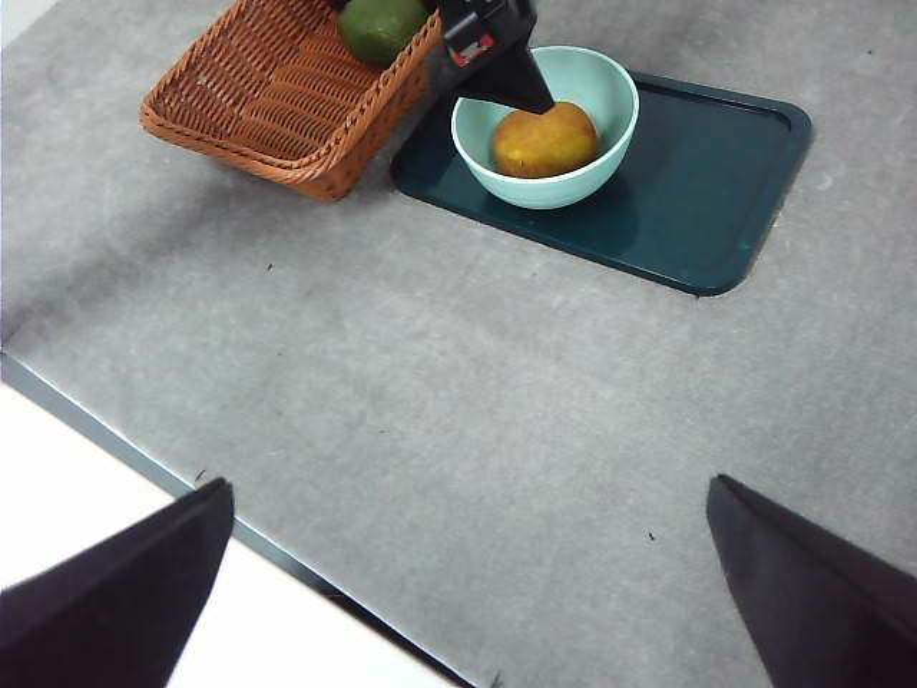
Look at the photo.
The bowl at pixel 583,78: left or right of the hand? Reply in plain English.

To grasp the bowl at pixel 583,78, the jaws have to slide right.

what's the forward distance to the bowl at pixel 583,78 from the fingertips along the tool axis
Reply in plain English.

The approach-axis offset between the TCP and the bowl at pixel 583,78 is 376 millimetres.

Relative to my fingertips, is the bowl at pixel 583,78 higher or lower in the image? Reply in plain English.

In the image, the bowl at pixel 583,78 appears higher than the fingertips.

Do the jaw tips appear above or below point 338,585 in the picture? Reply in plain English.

The jaw tips appear above point 338,585 in the picture.

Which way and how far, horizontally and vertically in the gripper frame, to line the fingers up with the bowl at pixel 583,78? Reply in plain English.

In the gripper's own frame, pointing the fingers straight at the bowl at pixel 583,78 calls for a shift of 78 millimetres right and 80 millimetres up.

